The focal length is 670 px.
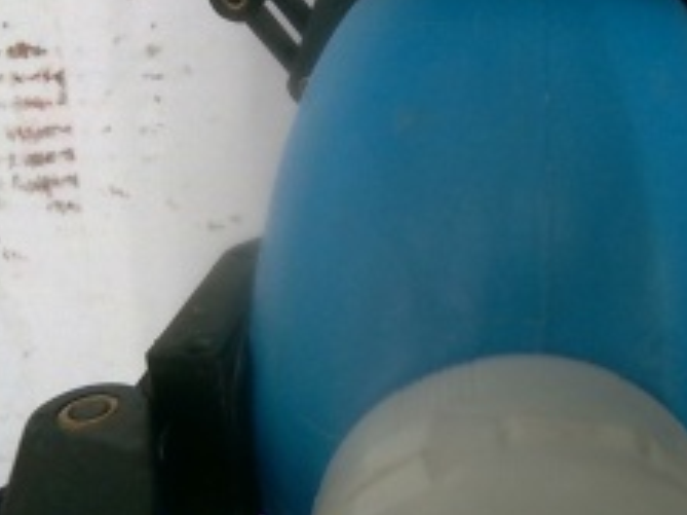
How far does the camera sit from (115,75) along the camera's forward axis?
29.8 cm

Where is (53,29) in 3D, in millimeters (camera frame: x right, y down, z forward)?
(-122, -97, 295)

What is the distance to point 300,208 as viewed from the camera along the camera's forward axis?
0.254 ft

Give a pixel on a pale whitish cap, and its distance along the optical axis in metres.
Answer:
[528,501], 0.048 metres

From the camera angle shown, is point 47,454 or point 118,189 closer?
point 47,454

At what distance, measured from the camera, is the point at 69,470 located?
2.50 inches

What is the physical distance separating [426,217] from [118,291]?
0.926 ft

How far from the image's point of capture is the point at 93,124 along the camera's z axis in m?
0.30

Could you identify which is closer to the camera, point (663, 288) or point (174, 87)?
point (663, 288)

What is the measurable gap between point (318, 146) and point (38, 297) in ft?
0.96

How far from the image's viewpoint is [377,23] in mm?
78

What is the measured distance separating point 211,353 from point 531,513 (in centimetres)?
4.0

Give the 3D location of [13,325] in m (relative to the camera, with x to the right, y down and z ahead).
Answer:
(-0.156, 0.032, 0.337)

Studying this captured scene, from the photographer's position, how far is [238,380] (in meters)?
0.08

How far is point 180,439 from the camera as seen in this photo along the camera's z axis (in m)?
0.08

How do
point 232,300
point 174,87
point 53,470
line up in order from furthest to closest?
1. point 174,87
2. point 232,300
3. point 53,470

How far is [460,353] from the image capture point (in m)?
0.07

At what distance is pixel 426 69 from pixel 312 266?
2.5 centimetres
